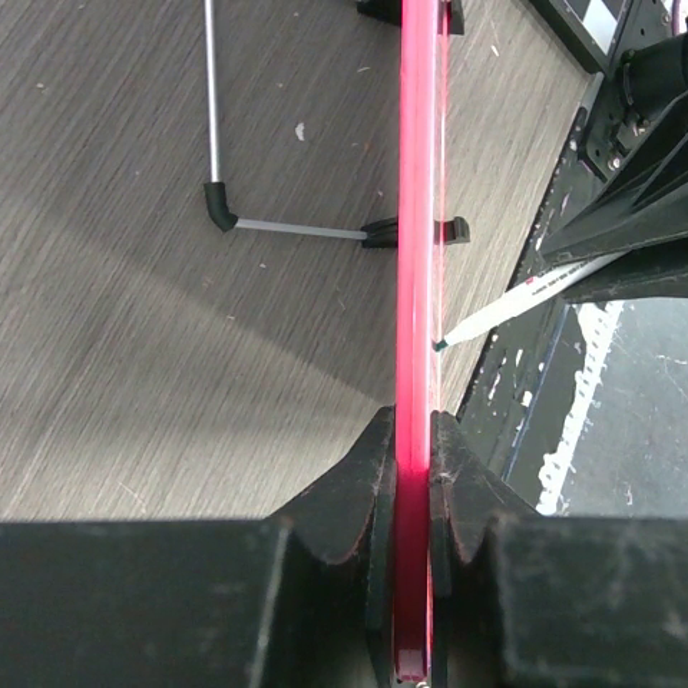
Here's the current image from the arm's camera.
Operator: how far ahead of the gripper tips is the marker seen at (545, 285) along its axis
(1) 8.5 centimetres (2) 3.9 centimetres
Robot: 1
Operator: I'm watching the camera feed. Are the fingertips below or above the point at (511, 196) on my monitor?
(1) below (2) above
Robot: 1
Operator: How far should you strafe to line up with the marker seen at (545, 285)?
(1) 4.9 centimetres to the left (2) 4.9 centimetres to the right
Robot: 2
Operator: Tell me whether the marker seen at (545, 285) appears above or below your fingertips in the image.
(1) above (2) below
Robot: 1
